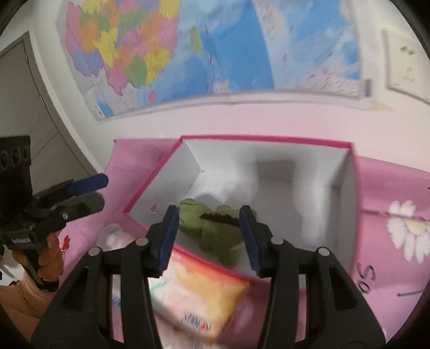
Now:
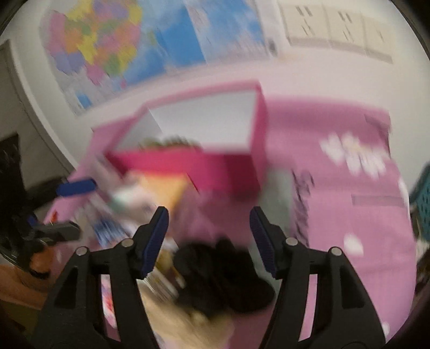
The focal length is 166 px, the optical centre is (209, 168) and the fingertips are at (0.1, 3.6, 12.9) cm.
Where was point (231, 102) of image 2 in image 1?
[308, 157]
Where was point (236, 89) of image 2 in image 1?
[320, 144]
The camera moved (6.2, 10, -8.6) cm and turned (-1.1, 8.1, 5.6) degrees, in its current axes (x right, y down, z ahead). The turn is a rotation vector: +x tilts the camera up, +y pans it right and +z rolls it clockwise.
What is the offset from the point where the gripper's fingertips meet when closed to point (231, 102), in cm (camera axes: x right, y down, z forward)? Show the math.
Match in image 1: (308, 157)
Lens distortion: too large to triangulate
Depth ≈ 30.7 cm
Right of the camera ≈ 4.5 cm
Down from the camera ≈ -13.1 cm
From the fingertips = (right, down, depth) − fingertips = (4.5, -13.1, 30.7) − (0.1, 3.6, 12.9) = (4.4, -16.7, 17.8) cm
Between the fingers? no
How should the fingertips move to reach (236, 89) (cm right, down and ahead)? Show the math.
Match in image 1: (320, 144)
Lens distortion: too large to triangulate
Depth ≈ 28.1 cm
Right of the camera ≈ 5.0 cm
Down from the camera ≈ -14.7 cm
From the fingertips = (right, down, depth) − fingertips = (5.0, -14.7, 28.1) − (0.1, 3.6, 12.9) = (4.9, -18.3, 15.2) cm
Between the fingers? no
